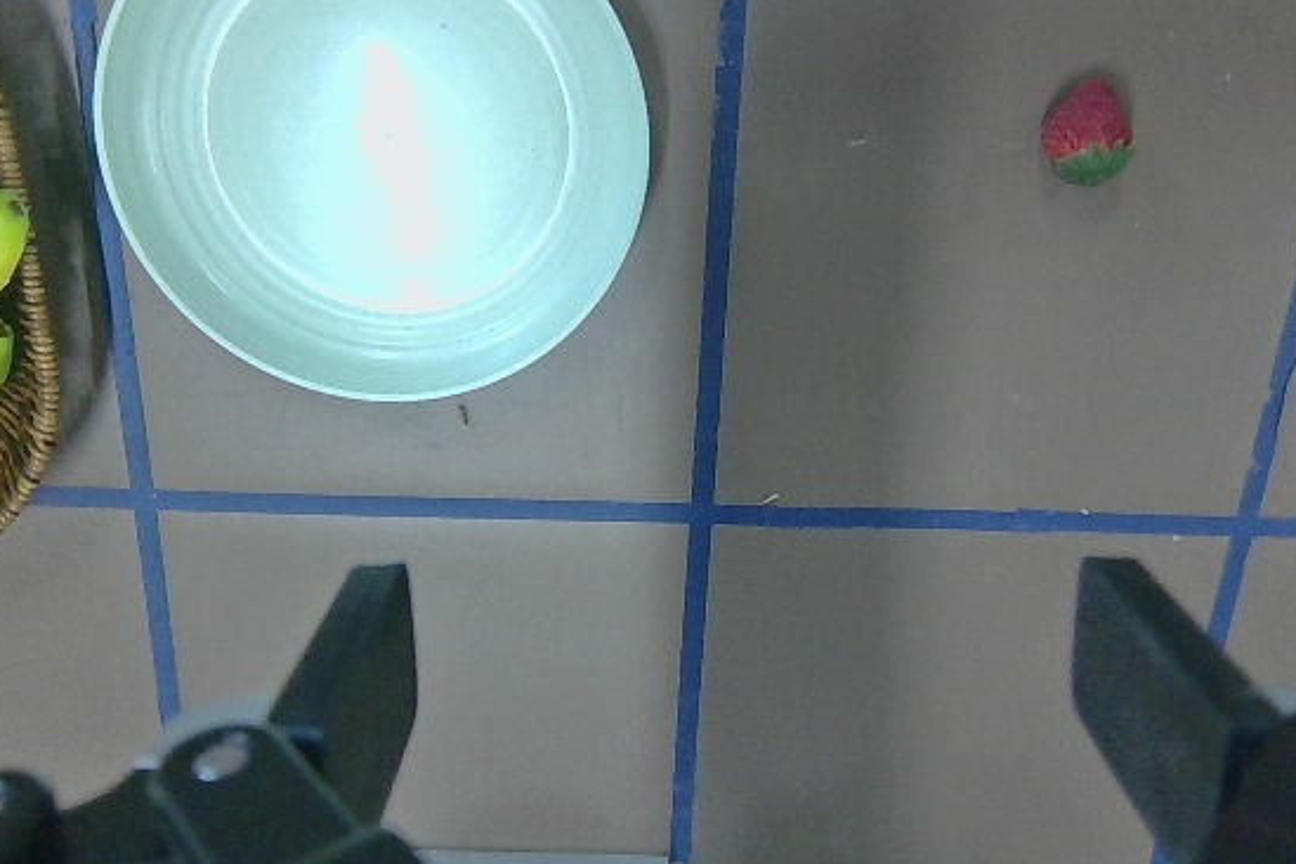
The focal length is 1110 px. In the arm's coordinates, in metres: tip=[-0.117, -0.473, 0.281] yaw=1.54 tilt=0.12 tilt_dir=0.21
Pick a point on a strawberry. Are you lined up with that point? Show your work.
Strawberry: at (1087, 131)
Spot straight below the gripper: (686, 182)
Error right in the picture ≈ 0.143 m
Error up in the picture ≈ 0.020 m
Picture right, in the arm's axes = (cos(yaw), sin(yaw)) = (cos(1.54), sin(1.54)) = (0.031, 1.000)
Picture up, in the arm's axes = (-sin(yaw), cos(yaw)) = (-1.000, 0.031)
Move = error right × picture right + error up × picture up = 0.143 × (0.031, 1.000) + 0.020 × (-1.000, 0.031) = (-0.016, 0.144) m
Target = tip + move = (-0.117, -0.473) + (-0.016, 0.144) = (-0.133, -0.329) m
Distance to move = √((-0.016)² + 0.144²) = 0.145 m
Lined up (within 0.02 m)? 0.145 ≥ 0.02, so no
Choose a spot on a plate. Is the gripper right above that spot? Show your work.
Plate: at (374, 128)
Spot straight below the gripper: (686, 182)
Error right in the picture ≈ -0.116 m
Error up in the picture ≈ 0.025 m
Picture right, in the arm's axes = (cos(yaw), sin(yaw)) = (cos(1.54), sin(1.54)) = (0.031, 1.000)
Picture up, in the arm's axes = (-sin(yaw), cos(yaw)) = (-1.000, 0.031)
Move = error right × picture right + error up × picture up = -0.116 × (0.031, 1.000) + 0.025 × (-1.000, 0.031) = (-0.029, -0.115) m
Target = tip + move = (-0.117, -0.473) + (-0.029, -0.115) = (-0.146, -0.588) m
Distance to move = √((-0.029)² + (-0.115)²) = 0.119 m
Lined up (within 0.02 m)? 0.119 ≥ 0.02, so no
